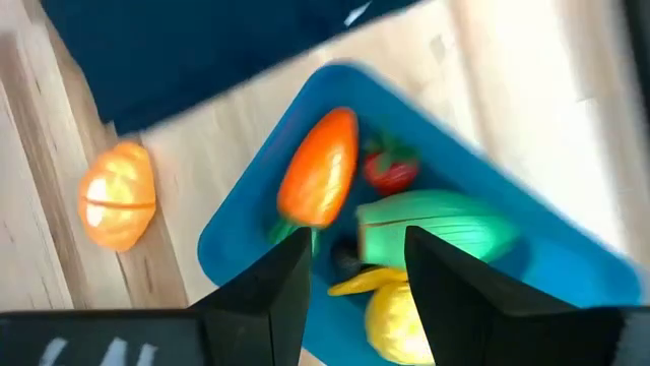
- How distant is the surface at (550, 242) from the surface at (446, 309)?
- ~6.3 in
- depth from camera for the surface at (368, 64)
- ~8.5 in
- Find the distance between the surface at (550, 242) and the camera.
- ~7.7 in
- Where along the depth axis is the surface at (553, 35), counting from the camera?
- ~8.1 in
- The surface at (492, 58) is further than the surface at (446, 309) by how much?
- ~5.3 in
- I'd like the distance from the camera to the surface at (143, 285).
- ~9.3 in
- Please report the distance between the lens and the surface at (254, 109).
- ~8.7 in
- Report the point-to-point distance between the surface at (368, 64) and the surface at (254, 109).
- ~3.2 in
